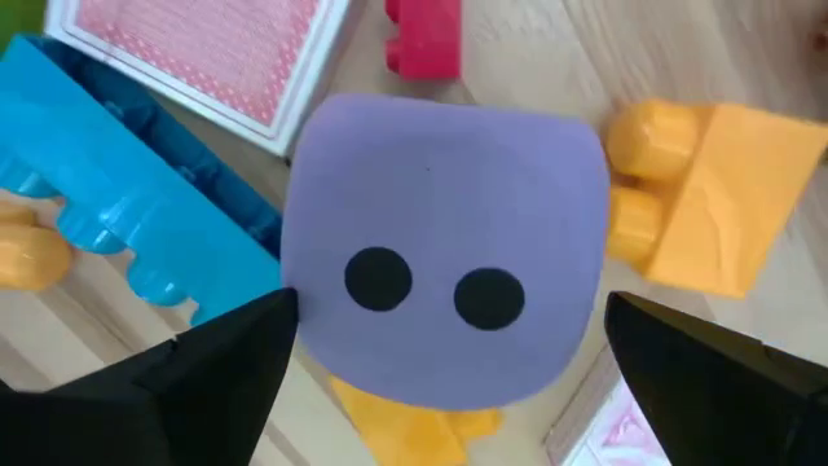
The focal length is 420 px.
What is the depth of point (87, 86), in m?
0.147
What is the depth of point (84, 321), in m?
0.203
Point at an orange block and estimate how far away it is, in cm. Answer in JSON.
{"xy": [712, 214], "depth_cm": 14.1}
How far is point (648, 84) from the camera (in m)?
0.157
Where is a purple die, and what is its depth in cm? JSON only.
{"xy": [446, 277], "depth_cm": 10.5}
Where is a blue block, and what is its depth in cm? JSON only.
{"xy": [123, 209], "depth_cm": 15.3}
